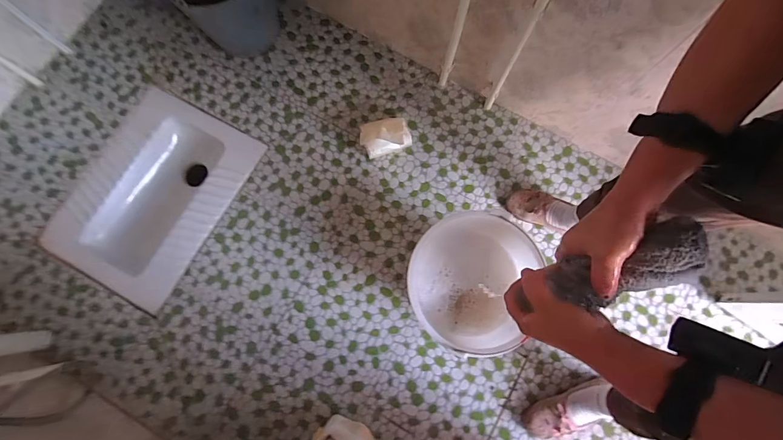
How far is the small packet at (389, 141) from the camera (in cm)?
105.5
